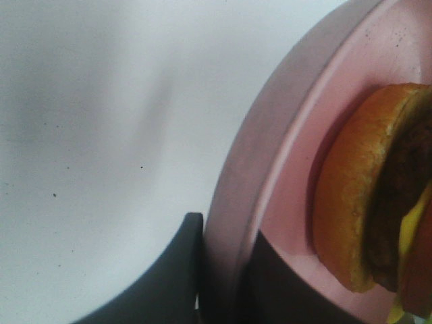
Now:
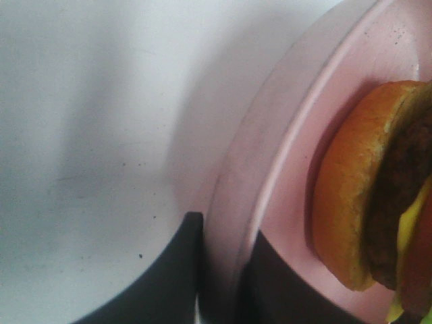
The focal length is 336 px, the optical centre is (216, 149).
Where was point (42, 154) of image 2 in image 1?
out of view
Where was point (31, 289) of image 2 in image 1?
out of view
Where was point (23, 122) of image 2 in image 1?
out of view
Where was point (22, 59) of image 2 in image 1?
out of view
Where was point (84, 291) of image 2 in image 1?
[4, 208]
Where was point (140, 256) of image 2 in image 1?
[54, 194]
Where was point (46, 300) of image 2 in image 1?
out of view
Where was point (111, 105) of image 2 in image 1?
[36, 79]
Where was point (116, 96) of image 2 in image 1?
[40, 73]
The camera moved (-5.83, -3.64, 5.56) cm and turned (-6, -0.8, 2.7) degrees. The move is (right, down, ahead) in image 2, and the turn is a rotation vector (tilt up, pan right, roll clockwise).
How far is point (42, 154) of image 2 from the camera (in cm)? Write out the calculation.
Match in image 1: out of view, so can't triangulate
Depth ≈ 11.2 cm
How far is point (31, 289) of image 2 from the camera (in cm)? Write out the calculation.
Match in image 1: out of view, so can't triangulate
Depth ≈ 11.5 cm
